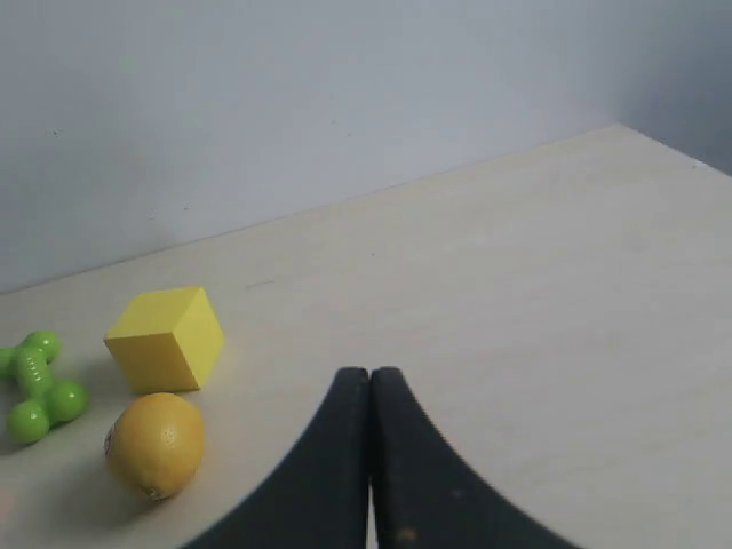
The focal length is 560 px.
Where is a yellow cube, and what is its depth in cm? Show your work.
Location: (166, 340)
Edges: (107, 348), (223, 335)
Size in pixels = √((223 - 107)² + (348 - 335)²) = 117 px
Physical size ≈ 9.0 cm
Distance from the camera = focal length · physical size / size in pixels = 560 · 9.0 / 117 = 43.1 cm
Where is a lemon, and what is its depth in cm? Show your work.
Location: (156, 440)
Edges: (119, 416), (195, 471)
Size in pixels = √((195 - 119)² + (471 - 416)²) = 94 px
Physical size ≈ 5.8 cm
Distance from the camera = focal length · physical size / size in pixels = 560 · 5.8 / 94 = 34.6 cm
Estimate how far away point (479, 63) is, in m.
0.62
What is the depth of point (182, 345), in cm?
42.6
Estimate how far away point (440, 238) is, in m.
0.56
